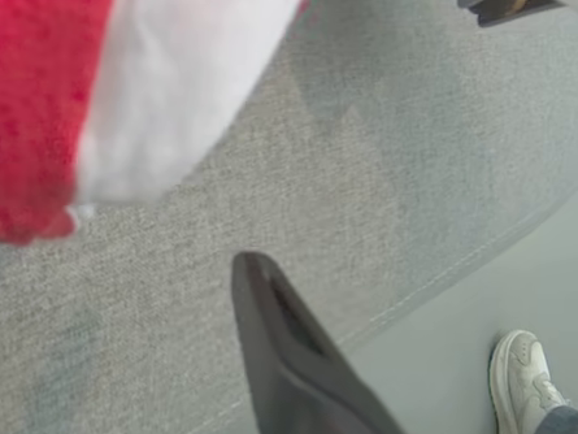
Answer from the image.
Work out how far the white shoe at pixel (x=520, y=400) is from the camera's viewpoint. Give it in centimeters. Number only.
103.2
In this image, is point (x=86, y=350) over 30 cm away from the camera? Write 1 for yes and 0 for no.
0
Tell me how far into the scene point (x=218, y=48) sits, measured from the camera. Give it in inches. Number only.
2.7
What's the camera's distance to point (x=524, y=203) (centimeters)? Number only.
36.3
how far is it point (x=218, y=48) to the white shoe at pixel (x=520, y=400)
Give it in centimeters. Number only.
105.4
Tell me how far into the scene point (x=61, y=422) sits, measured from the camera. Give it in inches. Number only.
5.1
